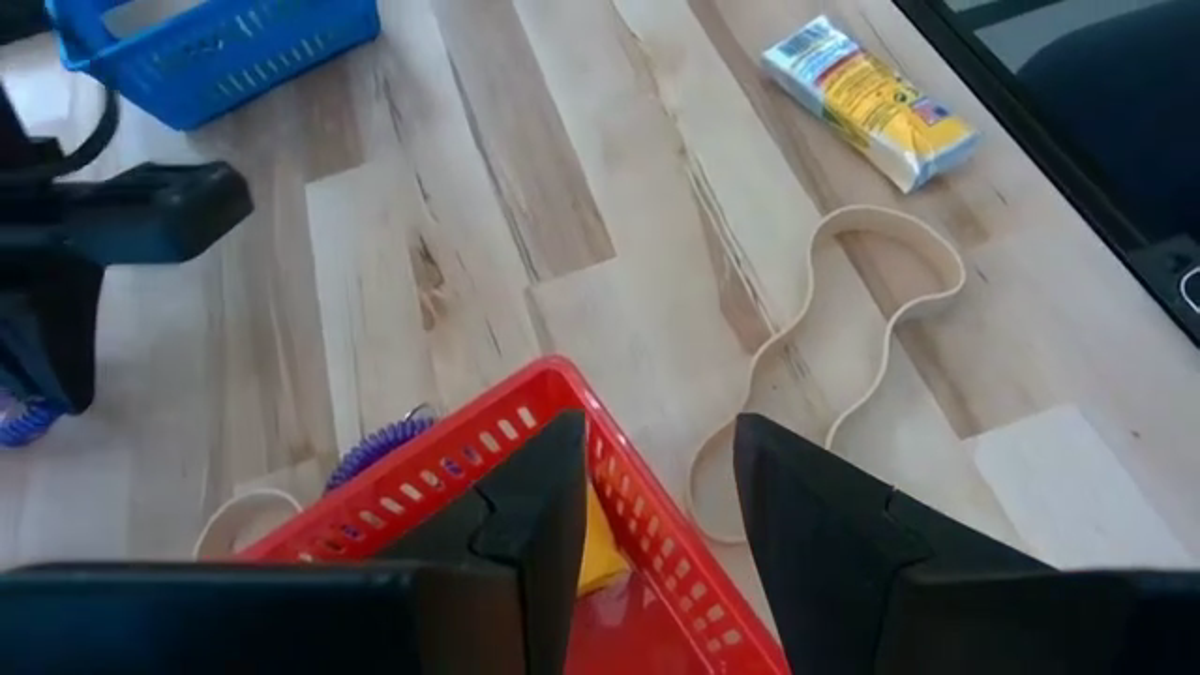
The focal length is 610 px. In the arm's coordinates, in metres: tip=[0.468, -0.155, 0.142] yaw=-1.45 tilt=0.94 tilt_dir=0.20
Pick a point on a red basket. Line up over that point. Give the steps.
Red basket: at (672, 625)
Going straight down, the gripper lands at: (668, 538)
Offset right in the image ≈ -0.002 m
Offset up in the image ≈ -0.013 m
Image right, in the arm's axes = (cos(yaw), sin(yaw)) = (cos(-1.45), sin(-1.45)) = (0.121, -0.993)
Image up, in the arm's axes = (-sin(yaw), cos(yaw)) = (0.993, 0.121)
Move = offset right × image right + offset up × image up = -0.002 × (0.121, -0.993) + (-0.013) × (0.993, 0.121) = (-0.013, 0.000) m
New position = tip + move = (0.468, -0.155) + (-0.013, 0.000) = (0.455, -0.155) m
Length of the move = √((-0.013)² + 0.000²) = 0.013 m
Already lined up (within 0.02 m)? 0.013 < 0.02, so yes
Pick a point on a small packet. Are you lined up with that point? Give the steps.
Small packet: at (893, 122)
Going straight down, the gripper lands at: (668, 538)
Offset right in the image ≈ 0.102 m
Offset up in the image ≈ 0.169 m
Image right, in the arm's axes = (cos(yaw), sin(yaw)) = (cos(-1.45), sin(-1.45)) = (0.121, -0.993)
Image up, in the arm's axes = (-sin(yaw), cos(yaw)) = (0.993, 0.121)
Move = offset right × image right + offset up × image up = 0.102 × (0.121, -0.993) + 0.169 × (0.993, 0.121) = (0.180, -0.081) m
New position = tip + move = (0.468, -0.155) + (0.180, -0.081) = (0.648, -0.236) m
Length of the move = √(0.180² + (-0.081)²) = 0.197 m
Lined up (within 0.02 m)? 0.197 ≥ 0.02, so no
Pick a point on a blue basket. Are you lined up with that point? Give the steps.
Blue basket: at (210, 59)
Going straight down, the gripper lands at: (668, 538)
Offset right in the image ≈ -0.216 m
Offset up in the image ≈ 0.241 m
Image right, in the arm's axes = (cos(yaw), sin(yaw)) = (cos(-1.45), sin(-1.45)) = (0.121, -0.993)
Image up, in the arm's axes = (-sin(yaw), cos(yaw)) = (0.993, 0.121)
Move = offset right × image right + offset up × image up = -0.216 × (0.121, -0.993) + 0.241 × (0.993, 0.121) = (0.213, 0.244) m
New position = tip + move = (0.468, -0.155) + (0.213, 0.244) = (0.681, 0.089) m
Length of the move = √(0.213² + 0.244²) = 0.324 m
Lined up (within 0.02 m)? 0.324 ≥ 0.02, so no
